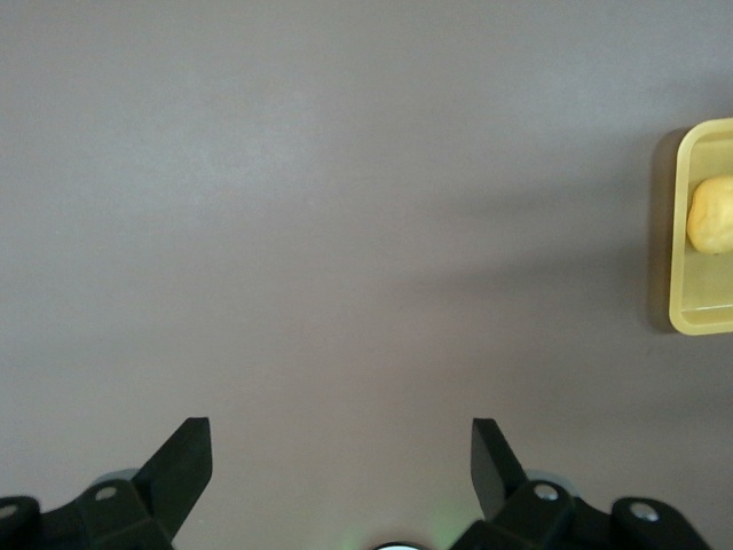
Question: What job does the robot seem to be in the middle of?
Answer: Possibly picking or placing food

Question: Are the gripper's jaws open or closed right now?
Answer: The gripper is open, with its two black fingers spread wide apart.

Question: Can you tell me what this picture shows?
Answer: Two black gripper fingers reach over a plain grey surface, with a yellow tray holding a rounded yellow potato-like object partly visible at the right edge.

Question: The spot at (570, 446) or the spot at (536, 36): which one is nearer the camera?
Answer: The spot at (536, 36).

